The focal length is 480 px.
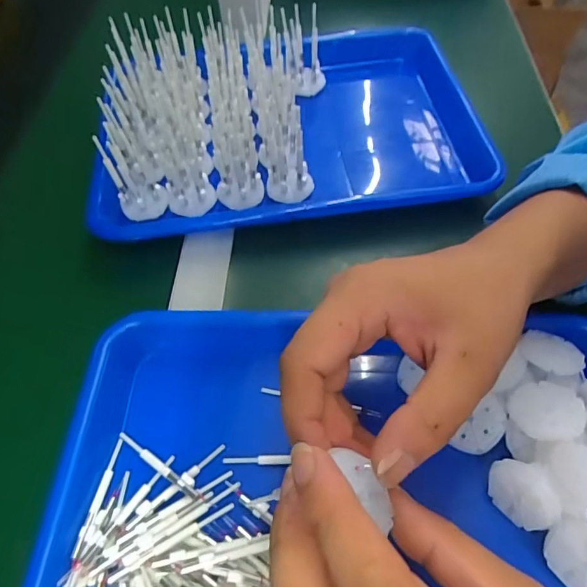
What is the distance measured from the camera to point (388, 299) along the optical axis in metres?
0.20

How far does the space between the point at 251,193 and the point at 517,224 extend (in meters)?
0.22

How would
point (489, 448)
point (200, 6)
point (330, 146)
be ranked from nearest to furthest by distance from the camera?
point (489, 448) → point (330, 146) → point (200, 6)

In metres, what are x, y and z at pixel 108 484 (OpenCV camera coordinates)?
(-0.105, 0.110, 0.272)

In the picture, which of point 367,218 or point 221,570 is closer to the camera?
point 221,570

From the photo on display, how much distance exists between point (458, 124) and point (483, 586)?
15.63 inches

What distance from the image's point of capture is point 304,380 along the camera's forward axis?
190 mm

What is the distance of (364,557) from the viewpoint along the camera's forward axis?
0.424 feet

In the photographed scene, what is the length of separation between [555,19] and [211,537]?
1315mm

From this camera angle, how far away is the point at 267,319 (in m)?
0.31

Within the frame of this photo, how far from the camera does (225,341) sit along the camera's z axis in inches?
12.22

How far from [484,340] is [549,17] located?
1.21 m

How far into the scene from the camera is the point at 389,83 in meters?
0.51

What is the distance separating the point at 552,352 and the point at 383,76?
359mm

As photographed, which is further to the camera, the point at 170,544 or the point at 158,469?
the point at 158,469

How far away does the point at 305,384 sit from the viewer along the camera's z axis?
19.0 cm

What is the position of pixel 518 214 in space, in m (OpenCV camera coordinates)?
(0.128, -0.044, 0.269)

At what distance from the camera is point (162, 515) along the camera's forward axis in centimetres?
25.6

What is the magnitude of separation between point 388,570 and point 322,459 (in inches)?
1.44

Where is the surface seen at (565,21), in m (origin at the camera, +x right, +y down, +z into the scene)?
(0.648, -0.644, 1.147)

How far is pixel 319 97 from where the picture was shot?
49.5 centimetres

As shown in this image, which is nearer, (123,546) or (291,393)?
(291,393)

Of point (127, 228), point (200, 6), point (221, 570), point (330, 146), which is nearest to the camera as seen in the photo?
point (221, 570)
